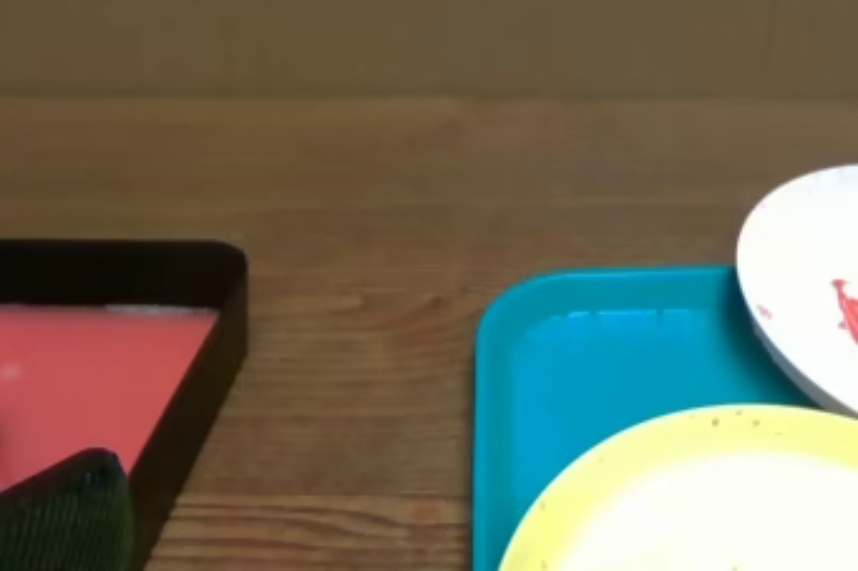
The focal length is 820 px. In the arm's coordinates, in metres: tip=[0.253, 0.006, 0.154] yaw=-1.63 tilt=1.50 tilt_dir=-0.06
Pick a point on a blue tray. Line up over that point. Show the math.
Blue tray: pixel (612, 345)
Going straight down, the gripper lands: below the picture
Offset right in the picture ≈ 0.039 m
Offset up in the picture ≈ 0.220 m
Picture right, in the arm's axes = (cos(yaw), sin(yaw)) = (cos(-1.63), sin(-1.63)) = (-0.059, -0.998)
Picture up, in the arm's axes = (-sin(yaw), cos(yaw)) = (0.998, -0.059)
Move = offset right × picture right + offset up × picture up = 0.039 × (-0.059, -0.998) + 0.220 × (0.998, -0.059) = (0.217, -0.052) m
Target = tip + move = (0.253, 0.006) + (0.217, -0.052) = (0.470, -0.046) m
Distance to move = √(0.217² + (-0.052)²) = 0.223 m
Lined up already (within 0.02 m)? 0.223 ≥ 0.02, so no
